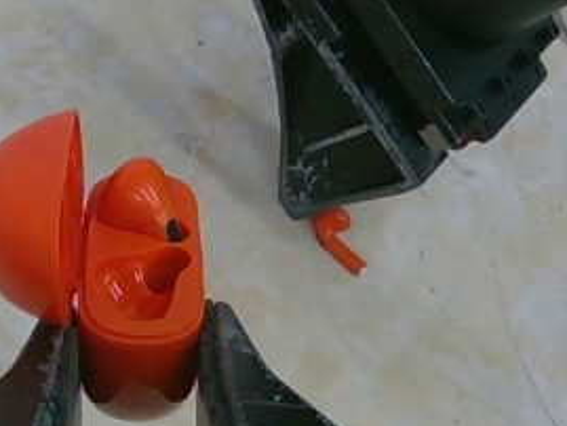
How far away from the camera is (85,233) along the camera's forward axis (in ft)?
0.455

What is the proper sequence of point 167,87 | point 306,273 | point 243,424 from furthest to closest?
point 167,87 > point 306,273 > point 243,424

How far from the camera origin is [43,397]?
0.330ft

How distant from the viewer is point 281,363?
0.292m

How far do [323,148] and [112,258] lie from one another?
6.78 inches

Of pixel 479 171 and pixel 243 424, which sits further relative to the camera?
pixel 479 171

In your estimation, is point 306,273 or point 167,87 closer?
point 306,273

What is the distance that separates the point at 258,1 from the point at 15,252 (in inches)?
6.55

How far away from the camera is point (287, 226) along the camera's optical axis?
330mm

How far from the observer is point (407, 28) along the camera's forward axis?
9.53 inches

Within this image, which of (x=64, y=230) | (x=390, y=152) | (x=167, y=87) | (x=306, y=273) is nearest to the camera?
(x=64, y=230)

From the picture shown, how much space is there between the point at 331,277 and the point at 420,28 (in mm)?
111

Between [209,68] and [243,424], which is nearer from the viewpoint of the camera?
[243,424]

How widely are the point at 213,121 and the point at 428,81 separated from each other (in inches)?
5.00

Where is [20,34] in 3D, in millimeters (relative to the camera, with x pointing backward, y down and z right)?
(-341, -77, -113)

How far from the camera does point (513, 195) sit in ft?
1.268

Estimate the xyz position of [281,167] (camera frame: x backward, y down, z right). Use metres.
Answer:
(-0.315, -0.017, -0.002)

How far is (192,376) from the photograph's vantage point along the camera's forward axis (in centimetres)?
13.1

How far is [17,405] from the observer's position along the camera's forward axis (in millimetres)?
97

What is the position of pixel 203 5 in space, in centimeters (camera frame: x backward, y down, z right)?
(-39.4, -9.9, -3.9)

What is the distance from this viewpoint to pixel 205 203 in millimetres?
322

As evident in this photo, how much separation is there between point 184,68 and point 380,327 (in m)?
0.141
